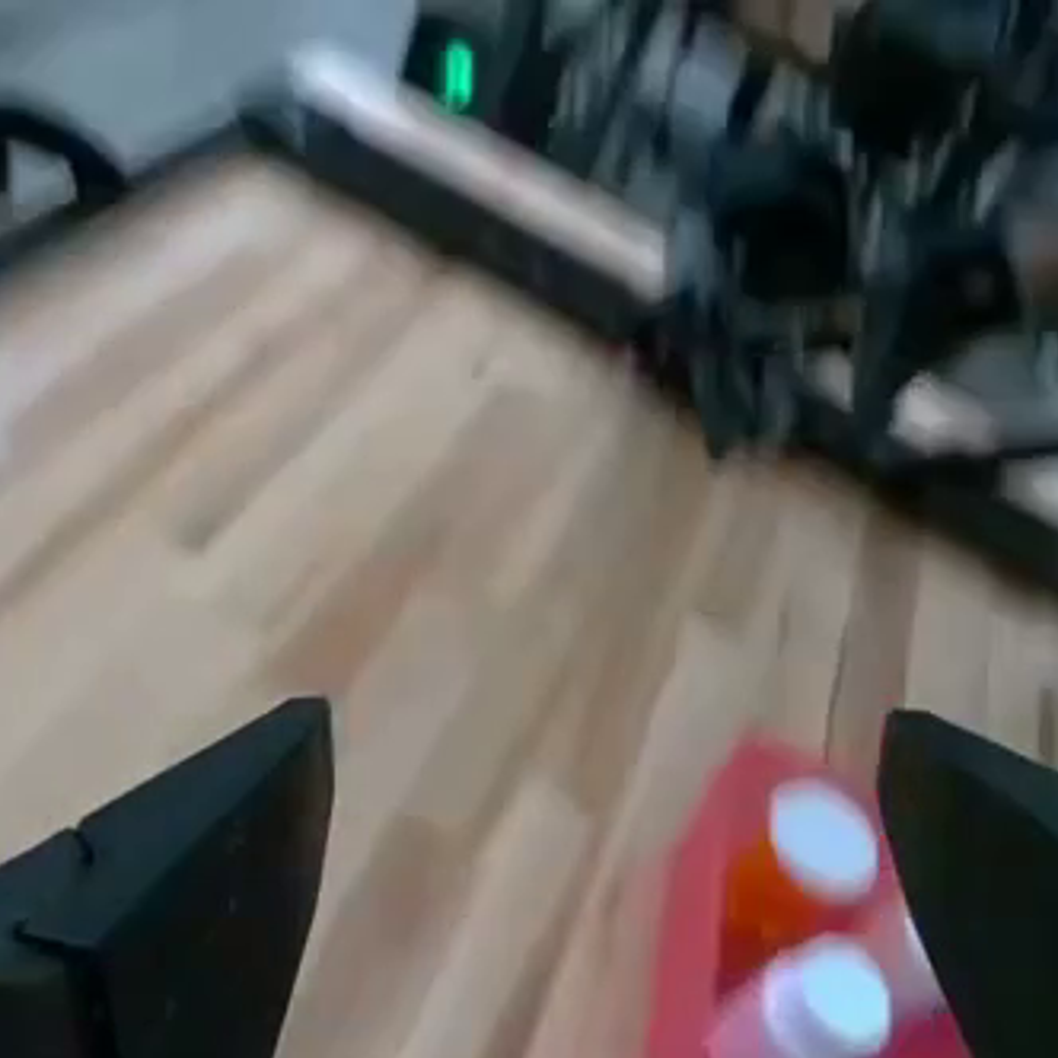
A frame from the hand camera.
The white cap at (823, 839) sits 40.8cm from the camera.
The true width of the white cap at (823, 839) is 5.0cm.
